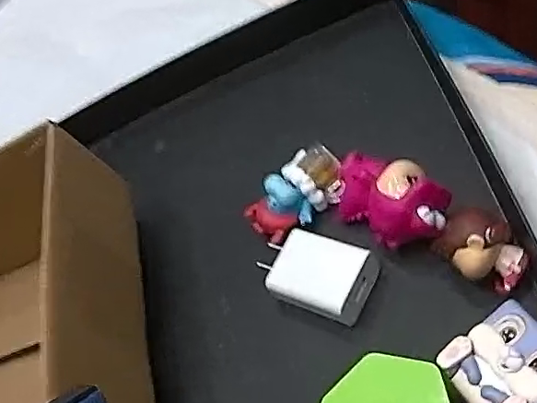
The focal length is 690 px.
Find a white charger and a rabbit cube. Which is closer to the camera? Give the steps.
White charger: pixel (323, 277), depth ≈ 34.7 cm
Rabbit cube: pixel (508, 364), depth ≈ 27.4 cm
Comparison: 27.4 < 34.7
Closer: rabbit cube
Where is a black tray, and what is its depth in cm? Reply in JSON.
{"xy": [269, 97], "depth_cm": 45.2}
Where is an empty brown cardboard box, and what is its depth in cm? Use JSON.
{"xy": [2, 300], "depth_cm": 42.8}
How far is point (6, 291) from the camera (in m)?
0.43
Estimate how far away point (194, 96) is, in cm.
47.9
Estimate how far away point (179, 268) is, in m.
0.41
